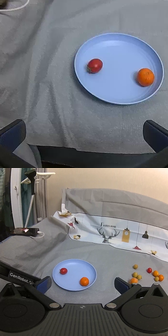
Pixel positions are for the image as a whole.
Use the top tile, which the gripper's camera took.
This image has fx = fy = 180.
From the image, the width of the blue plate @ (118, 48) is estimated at 19.8 cm.
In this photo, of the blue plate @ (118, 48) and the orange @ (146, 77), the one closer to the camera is the orange.
